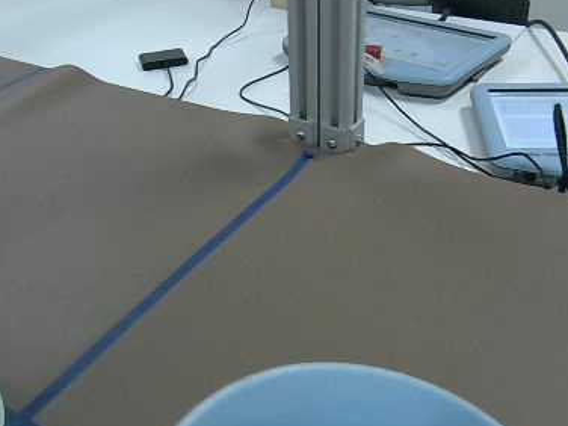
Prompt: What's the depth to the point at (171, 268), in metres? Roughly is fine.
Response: about 0.51 metres

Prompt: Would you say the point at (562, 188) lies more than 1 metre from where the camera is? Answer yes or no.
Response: no

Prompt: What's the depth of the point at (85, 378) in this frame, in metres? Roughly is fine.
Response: about 0.43 metres

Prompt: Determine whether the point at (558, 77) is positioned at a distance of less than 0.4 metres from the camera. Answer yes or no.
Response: no

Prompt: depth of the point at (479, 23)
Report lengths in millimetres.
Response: about 1130 millimetres

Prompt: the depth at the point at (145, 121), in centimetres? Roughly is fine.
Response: about 71 centimetres

